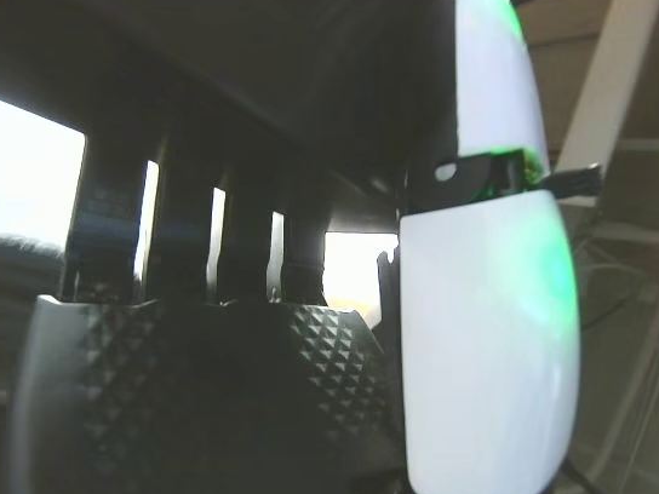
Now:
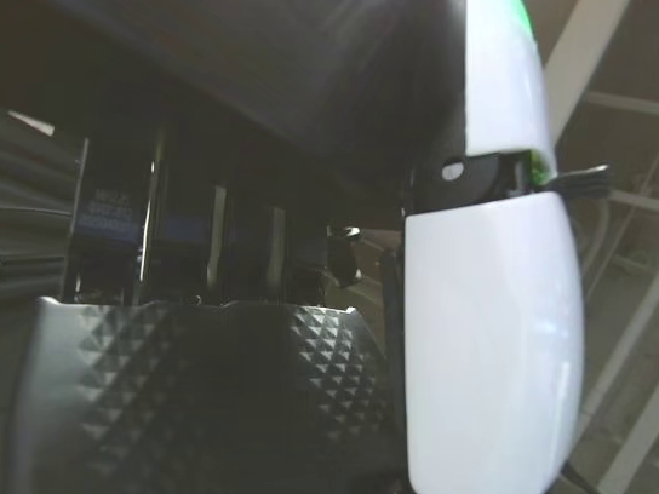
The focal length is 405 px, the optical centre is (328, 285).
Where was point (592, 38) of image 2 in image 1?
[615, 89]
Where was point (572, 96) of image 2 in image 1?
[605, 147]
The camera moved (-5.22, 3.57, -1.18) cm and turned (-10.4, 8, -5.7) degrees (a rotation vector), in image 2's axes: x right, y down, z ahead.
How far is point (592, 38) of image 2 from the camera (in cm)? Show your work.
Same point in image 1: (615, 89)
Lens distortion: too large to triangulate
Estimated depth ≈ 173.4 cm
